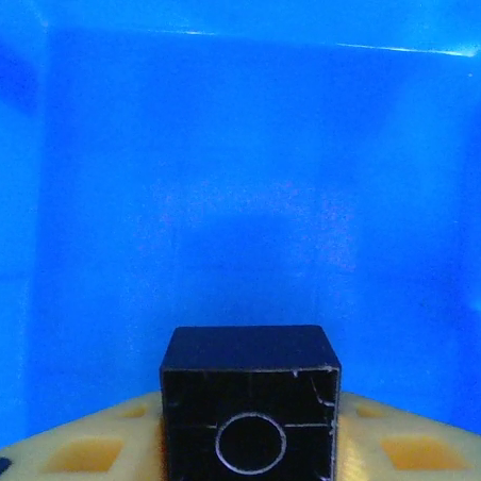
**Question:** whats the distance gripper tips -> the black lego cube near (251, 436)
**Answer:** Approximately 1.6 centimetres.

